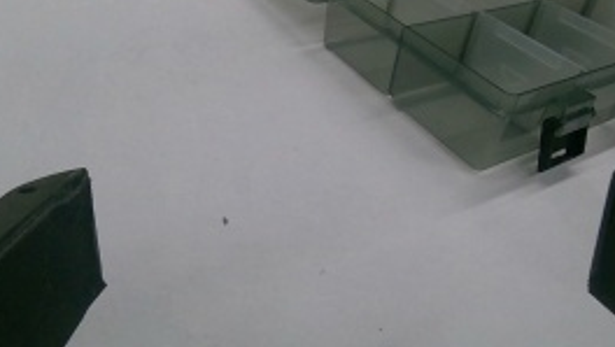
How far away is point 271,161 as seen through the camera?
0.717 feet

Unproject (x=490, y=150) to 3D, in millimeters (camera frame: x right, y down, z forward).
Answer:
(77, -10, 216)

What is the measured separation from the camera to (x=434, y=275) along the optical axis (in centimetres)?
18.2

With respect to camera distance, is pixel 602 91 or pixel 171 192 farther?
pixel 602 91

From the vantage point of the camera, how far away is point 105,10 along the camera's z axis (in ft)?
0.993

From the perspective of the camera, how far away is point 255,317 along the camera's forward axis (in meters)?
0.162

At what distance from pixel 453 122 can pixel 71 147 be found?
0.166 metres

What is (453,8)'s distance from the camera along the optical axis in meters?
0.268

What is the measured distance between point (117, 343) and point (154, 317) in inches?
0.52

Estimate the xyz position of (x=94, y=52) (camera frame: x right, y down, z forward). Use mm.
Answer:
(-115, -65, 268)

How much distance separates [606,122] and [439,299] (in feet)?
0.528

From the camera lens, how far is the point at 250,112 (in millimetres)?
242

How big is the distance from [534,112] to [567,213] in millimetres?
45

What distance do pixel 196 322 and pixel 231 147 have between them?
86 mm

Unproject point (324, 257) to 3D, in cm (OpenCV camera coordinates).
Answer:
(0.6, 3.0, 18.3)

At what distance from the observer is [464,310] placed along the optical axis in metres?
0.173

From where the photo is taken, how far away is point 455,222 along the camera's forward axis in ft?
0.665

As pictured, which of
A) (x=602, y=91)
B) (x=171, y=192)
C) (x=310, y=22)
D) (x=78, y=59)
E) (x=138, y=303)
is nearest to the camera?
(x=138, y=303)

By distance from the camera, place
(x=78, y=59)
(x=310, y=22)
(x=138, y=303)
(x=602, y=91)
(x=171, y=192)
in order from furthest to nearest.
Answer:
(x=310, y=22) → (x=78, y=59) → (x=602, y=91) → (x=171, y=192) → (x=138, y=303)

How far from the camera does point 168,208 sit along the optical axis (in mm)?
192

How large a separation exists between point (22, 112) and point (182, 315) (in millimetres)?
132
